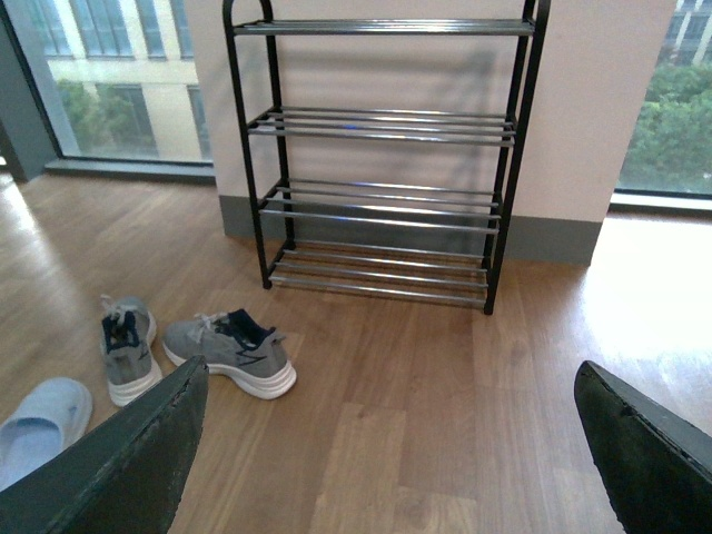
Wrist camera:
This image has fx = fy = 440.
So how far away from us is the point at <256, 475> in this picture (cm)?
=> 63.3 cm
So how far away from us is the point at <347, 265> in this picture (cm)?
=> 110.8 cm
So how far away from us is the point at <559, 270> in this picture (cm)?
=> 107.7 cm
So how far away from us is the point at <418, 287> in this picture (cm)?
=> 102.3 cm
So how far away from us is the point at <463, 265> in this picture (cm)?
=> 110.2 cm
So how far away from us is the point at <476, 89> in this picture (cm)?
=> 92.5 cm
